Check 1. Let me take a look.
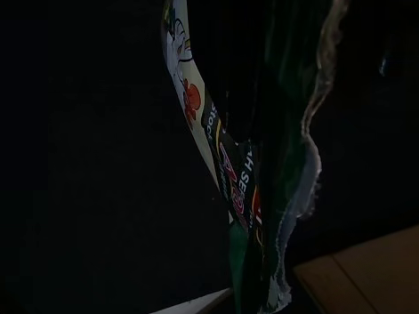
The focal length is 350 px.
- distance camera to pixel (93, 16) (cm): 64.0
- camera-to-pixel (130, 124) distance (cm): 65.8
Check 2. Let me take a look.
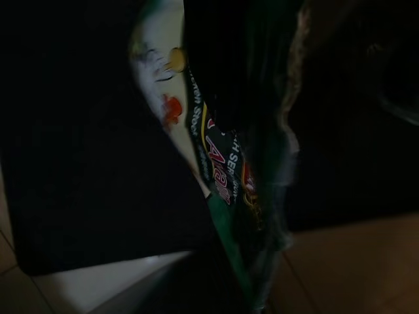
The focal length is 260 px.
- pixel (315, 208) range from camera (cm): 65.0
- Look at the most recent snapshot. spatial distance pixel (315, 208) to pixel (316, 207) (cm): 0.5
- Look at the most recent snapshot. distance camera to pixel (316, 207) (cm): 65.0
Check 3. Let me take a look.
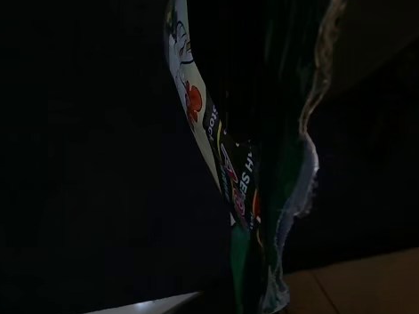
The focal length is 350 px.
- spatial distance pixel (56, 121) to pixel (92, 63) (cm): 12.4
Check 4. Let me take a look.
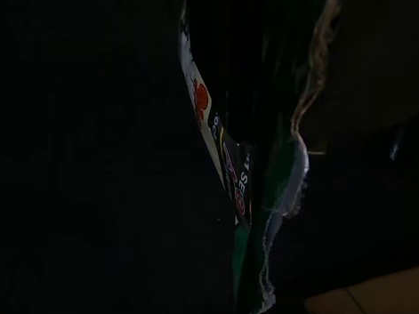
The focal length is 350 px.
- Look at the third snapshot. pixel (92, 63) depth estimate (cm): 65.3
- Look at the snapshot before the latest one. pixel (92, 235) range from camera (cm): 65.1
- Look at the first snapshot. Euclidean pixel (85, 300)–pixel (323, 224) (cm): 49.7
